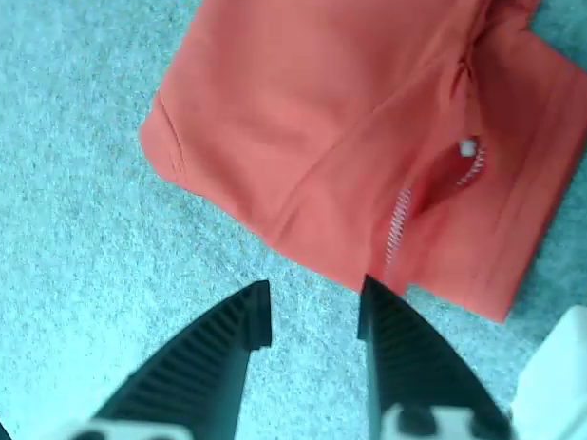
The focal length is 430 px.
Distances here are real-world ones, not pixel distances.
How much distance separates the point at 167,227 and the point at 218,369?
0.22m

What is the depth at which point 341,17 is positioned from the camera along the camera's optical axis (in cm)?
21.1

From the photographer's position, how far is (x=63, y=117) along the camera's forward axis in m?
0.34

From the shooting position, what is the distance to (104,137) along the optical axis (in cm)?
31.7

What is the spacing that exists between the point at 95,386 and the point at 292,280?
23.8 centimetres

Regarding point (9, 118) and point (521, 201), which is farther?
point (9, 118)

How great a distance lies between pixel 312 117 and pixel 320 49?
0.115 ft

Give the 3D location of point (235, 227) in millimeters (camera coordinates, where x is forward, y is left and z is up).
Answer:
(270, 37, -5)

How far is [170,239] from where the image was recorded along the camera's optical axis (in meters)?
0.30

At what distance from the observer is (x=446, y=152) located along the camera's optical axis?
0.19 metres

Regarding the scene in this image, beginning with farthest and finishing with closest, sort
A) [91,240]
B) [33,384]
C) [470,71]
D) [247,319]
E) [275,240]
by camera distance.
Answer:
[33,384]
[91,240]
[275,240]
[470,71]
[247,319]

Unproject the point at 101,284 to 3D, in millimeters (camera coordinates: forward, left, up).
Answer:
(349, 156, -52)

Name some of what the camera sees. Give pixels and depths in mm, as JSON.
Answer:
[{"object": "red shirt", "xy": [354, 116], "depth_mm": 201}]

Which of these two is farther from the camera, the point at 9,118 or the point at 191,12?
the point at 9,118

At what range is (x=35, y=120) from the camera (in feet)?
1.18

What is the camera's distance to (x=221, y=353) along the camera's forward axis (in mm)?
100

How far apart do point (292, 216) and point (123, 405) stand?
145 mm

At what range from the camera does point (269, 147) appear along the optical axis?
0.22 metres
